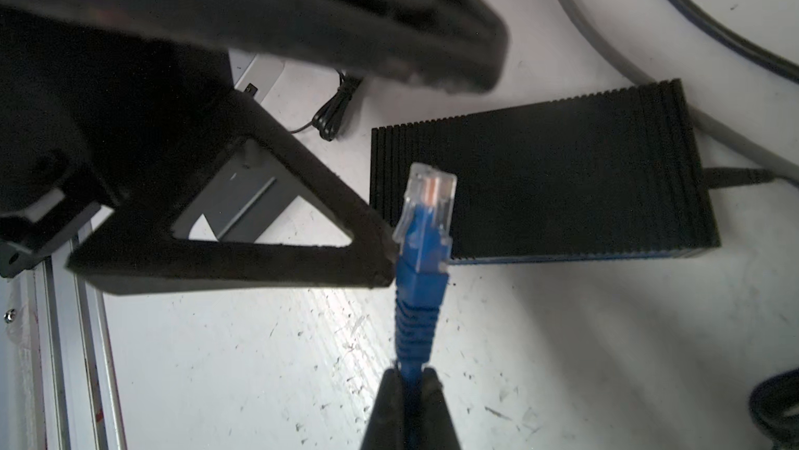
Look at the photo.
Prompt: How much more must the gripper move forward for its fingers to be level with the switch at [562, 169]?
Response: Approximately 7.5 cm

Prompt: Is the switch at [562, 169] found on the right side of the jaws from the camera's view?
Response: Yes

